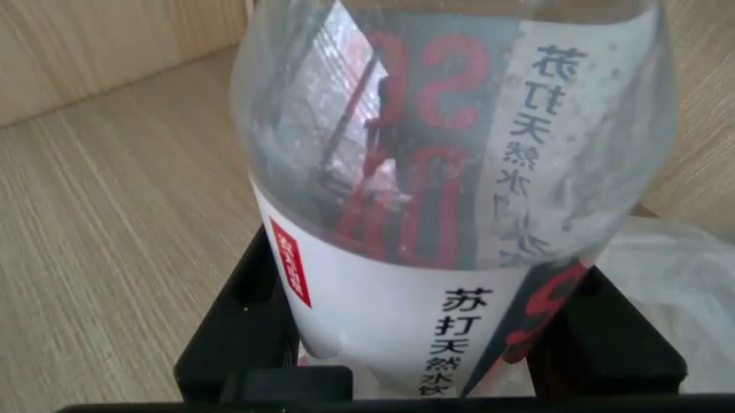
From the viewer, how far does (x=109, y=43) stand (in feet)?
1.038

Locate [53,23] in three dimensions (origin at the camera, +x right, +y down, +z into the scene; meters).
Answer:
(-0.239, -0.140, 0.284)

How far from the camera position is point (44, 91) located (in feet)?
1.001

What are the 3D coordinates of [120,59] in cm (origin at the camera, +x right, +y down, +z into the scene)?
(-21.7, -13.0, 32.8)

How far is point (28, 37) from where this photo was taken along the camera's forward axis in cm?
28.0

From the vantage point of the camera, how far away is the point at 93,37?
0.307 meters

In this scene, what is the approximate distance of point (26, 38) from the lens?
0.919 ft

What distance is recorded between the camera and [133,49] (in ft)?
1.084

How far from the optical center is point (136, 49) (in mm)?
332

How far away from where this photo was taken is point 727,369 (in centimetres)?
25.1

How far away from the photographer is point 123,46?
0.324m

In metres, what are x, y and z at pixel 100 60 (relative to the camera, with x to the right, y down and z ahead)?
(-0.228, -0.125, 0.319)
